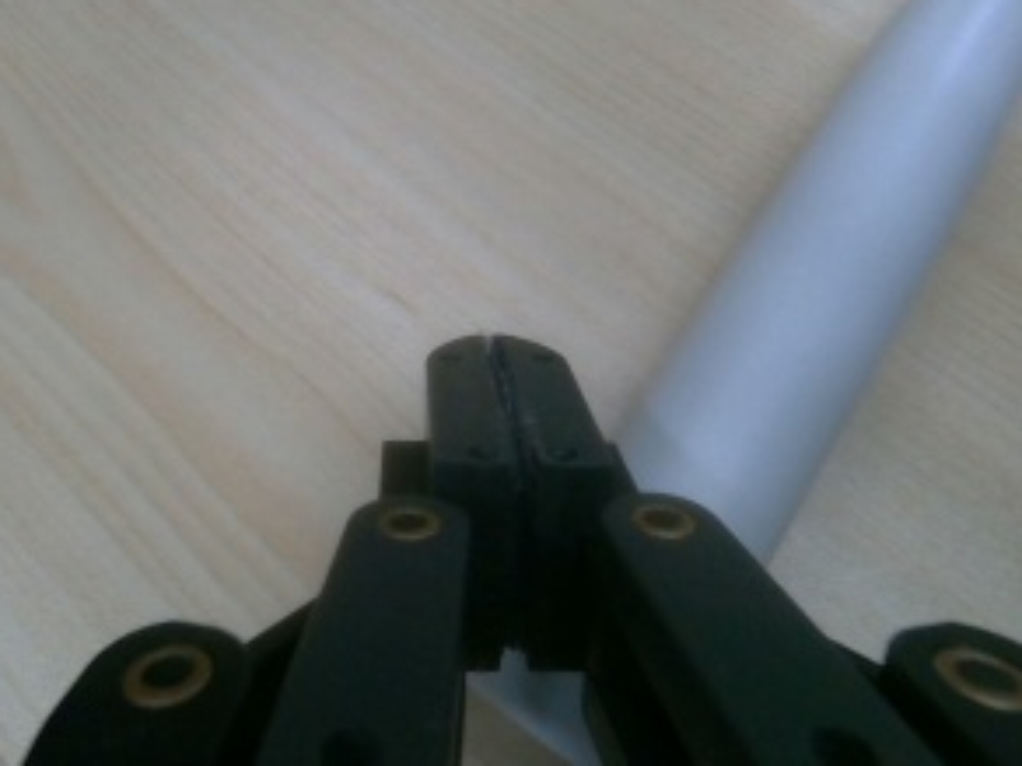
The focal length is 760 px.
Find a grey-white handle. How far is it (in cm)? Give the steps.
Pixel: (852, 260)
Edges: (788, 173), (935, 255)
Span in the image = sqrt((935 - 788)^2 + (255 - 173)^2) = 168 px
Actual span: about 2.7 cm
Depth = focal length * actual span / span in the image = 760 * 2.7 / 168 = 12.2 cm
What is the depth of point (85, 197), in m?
0.144
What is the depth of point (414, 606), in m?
0.061
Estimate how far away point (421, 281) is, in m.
0.133
